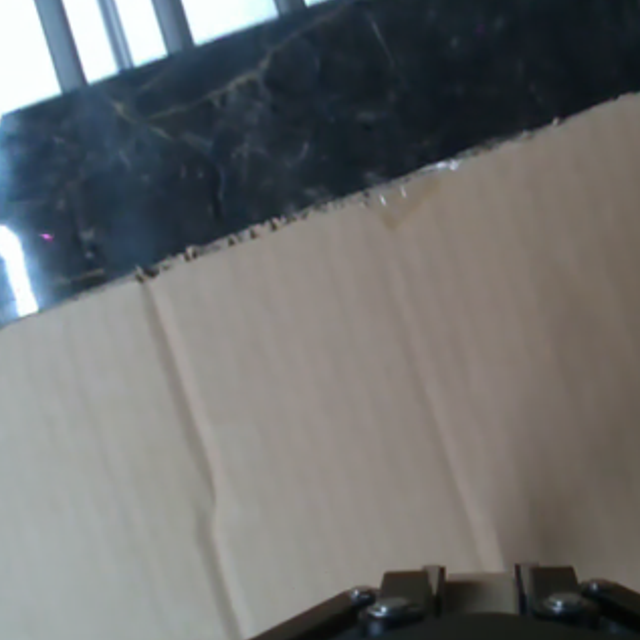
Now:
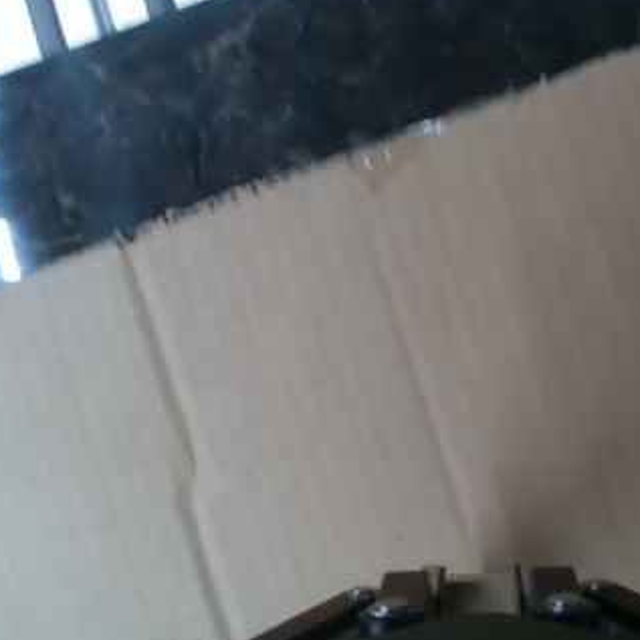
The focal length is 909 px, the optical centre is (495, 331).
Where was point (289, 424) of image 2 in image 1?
[307, 455]
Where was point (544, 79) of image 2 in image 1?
[556, 121]
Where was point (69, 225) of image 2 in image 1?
[90, 259]
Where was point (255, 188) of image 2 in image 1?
[274, 226]
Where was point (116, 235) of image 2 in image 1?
[137, 271]
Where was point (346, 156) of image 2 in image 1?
[363, 195]
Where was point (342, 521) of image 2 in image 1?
[358, 549]
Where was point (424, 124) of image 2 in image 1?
[439, 164]
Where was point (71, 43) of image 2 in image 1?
[90, 79]
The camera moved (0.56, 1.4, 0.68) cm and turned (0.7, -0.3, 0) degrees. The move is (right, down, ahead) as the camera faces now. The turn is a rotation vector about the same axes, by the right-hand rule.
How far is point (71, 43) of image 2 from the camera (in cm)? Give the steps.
Match in image 1: (90, 79)
Lens distortion: small
With the camera's turn undone = (90, 79) rotated by (-0.7, 0.3, 0) degrees = (97, 91)
Shift in y = 91 - 43 = 48 px
Pixels from centre = 91 - 331 = -240 px
Depth = (focal length × move down - pixels from centre × move ahead) / shift = (909 × 1.4 - (-240) × 0.68) / 48 = (1272.6 - (-163.2)) / 48 = 1435.8 / 48 = 29.9 cm
